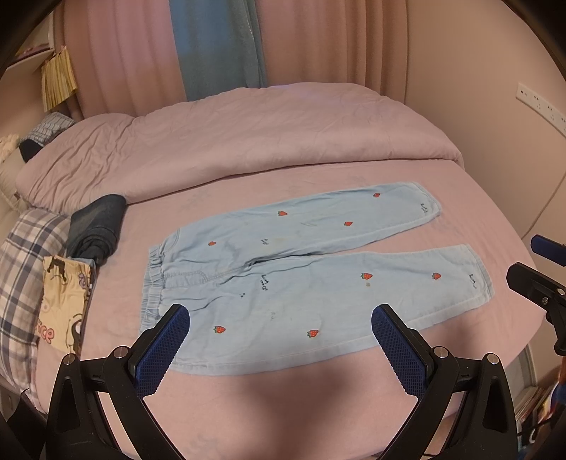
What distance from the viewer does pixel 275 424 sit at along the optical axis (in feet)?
0.899

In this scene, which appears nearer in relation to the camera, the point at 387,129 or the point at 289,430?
the point at 289,430

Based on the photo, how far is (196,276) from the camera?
0.463m

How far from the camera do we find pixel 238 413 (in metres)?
0.288

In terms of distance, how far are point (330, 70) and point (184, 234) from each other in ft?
4.501

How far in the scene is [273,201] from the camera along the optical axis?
59.4cm

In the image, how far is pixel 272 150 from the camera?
0.629 meters

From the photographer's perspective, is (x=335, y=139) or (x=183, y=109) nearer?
(x=335, y=139)

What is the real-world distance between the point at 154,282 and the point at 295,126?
0.689 metres

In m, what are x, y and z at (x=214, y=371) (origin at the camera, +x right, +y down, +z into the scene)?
(-0.113, 0.232, 0.339)

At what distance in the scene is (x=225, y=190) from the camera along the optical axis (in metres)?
0.642

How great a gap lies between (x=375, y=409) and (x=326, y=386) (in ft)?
0.338

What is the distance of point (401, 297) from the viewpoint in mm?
390

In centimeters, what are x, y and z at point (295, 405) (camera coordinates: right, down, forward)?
(3.1, 27.3, 29.4)

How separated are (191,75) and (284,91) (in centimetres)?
62.1

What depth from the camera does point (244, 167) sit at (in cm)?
64.1

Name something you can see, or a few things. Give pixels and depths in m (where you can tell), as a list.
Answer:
- cartoon-print cloth [64,301]
- plaid pillow [21,269]
- pink bed sheet [265,407]: 0.295 m
- dark folded garment [97,226]
- pink duvet [230,149]: 0.642 m
